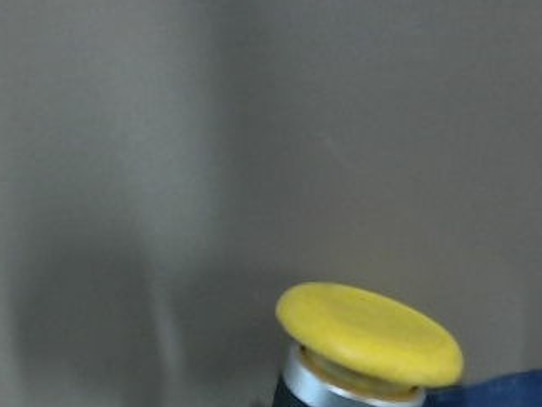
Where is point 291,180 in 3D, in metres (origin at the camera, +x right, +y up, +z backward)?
(0.004, 0.005, -0.174)

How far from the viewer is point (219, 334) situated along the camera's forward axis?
17.8 cm

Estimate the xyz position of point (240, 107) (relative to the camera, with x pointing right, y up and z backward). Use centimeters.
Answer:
(-0.7, 2.1, -17.3)

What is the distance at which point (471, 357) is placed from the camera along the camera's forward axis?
0.177 metres

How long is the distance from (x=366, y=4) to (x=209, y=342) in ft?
0.273

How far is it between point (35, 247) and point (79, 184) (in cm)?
1.8

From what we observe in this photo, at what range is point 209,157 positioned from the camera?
0.175 metres

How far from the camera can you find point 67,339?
0.591ft

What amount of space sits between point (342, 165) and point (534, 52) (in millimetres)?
48

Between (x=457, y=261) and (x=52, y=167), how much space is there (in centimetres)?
9.4

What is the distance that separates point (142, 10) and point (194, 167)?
0.116ft

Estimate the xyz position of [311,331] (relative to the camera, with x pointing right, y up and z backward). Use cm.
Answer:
(0.8, -2.4, -14.5)

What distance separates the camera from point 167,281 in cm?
17.8

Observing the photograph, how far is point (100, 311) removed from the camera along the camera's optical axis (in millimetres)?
179

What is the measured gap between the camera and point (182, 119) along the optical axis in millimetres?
174

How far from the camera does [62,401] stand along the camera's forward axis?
0.596 ft

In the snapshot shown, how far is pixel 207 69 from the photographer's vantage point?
0.173 m

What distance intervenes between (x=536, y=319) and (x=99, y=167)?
10.5 centimetres
